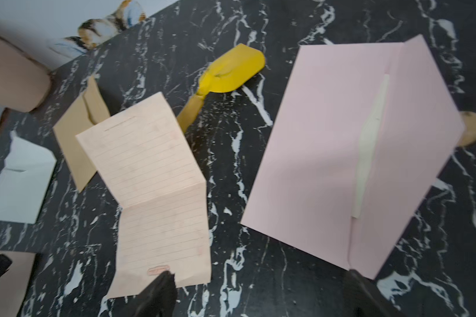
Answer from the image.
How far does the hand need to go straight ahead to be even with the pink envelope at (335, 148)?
12.3 cm more.
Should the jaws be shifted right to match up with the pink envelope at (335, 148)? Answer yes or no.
Yes.
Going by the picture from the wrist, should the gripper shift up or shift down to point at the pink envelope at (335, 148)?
Go up.
